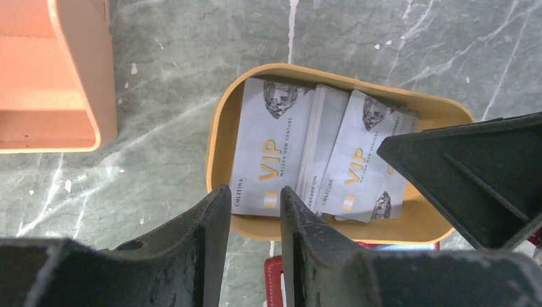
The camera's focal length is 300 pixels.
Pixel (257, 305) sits 0.23 meters from the camera.
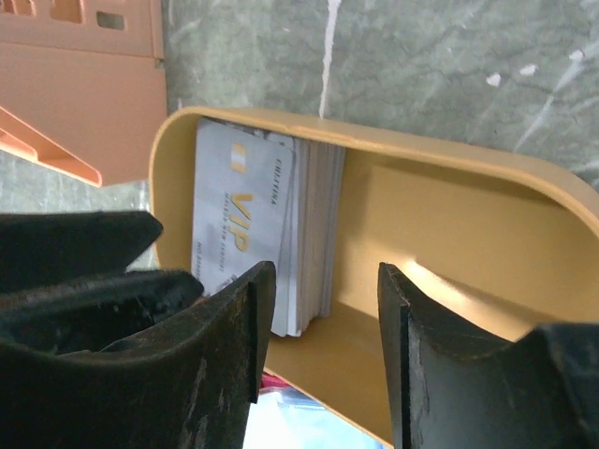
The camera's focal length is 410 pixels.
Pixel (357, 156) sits 0.16 meters from the camera.
